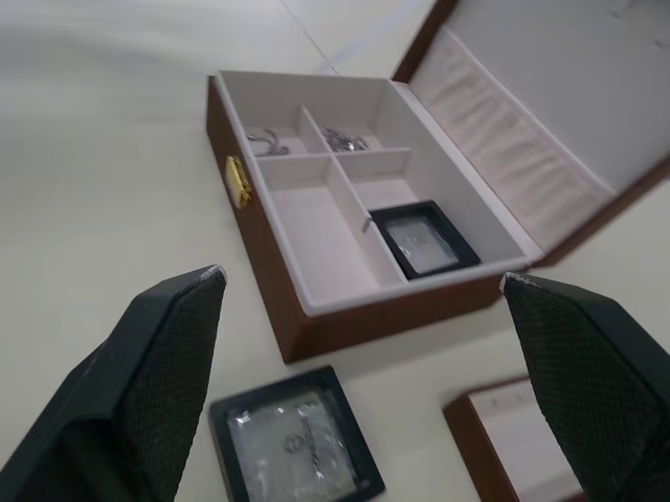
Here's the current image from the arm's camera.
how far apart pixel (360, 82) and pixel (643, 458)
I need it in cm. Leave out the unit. 36.0
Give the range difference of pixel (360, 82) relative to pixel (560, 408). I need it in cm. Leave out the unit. 28.8
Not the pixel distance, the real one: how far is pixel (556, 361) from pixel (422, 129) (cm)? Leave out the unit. 29.8
